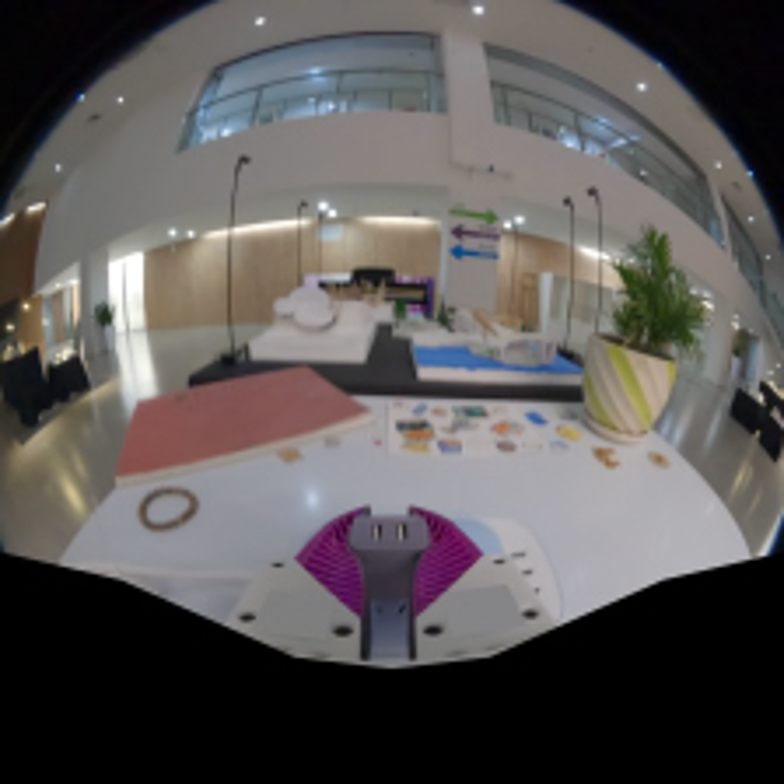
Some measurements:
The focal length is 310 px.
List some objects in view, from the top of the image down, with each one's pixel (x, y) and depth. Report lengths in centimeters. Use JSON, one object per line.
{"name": "black chair", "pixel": [369, 274], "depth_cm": 367.3}
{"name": "striped plant pot", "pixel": [628, 390], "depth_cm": 34.1}
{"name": "sticker sheet", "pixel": [432, 428], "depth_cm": 43.5}
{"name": "red notebook", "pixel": [169, 435], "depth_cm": 34.6}

